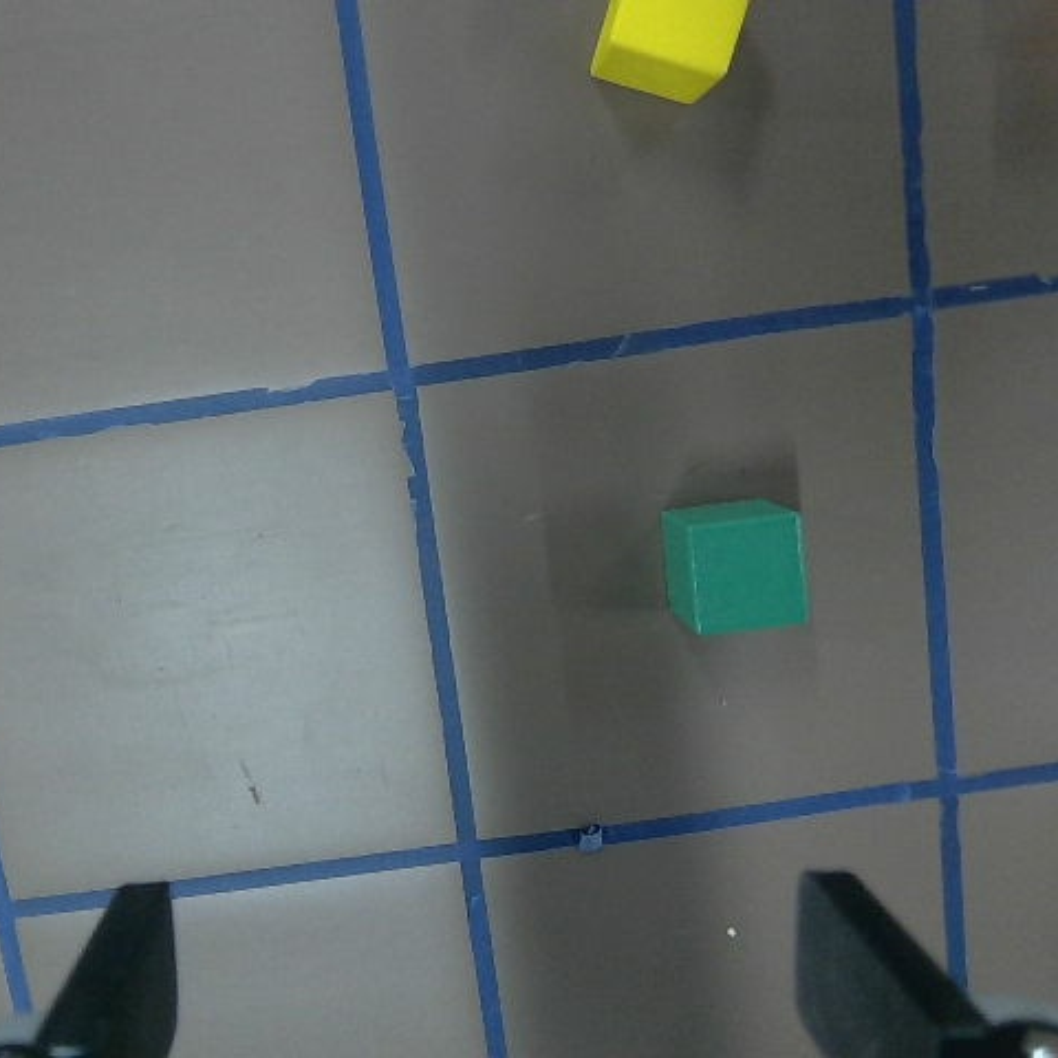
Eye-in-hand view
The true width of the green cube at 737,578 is 0.06m.
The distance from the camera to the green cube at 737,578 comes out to 0.44m.
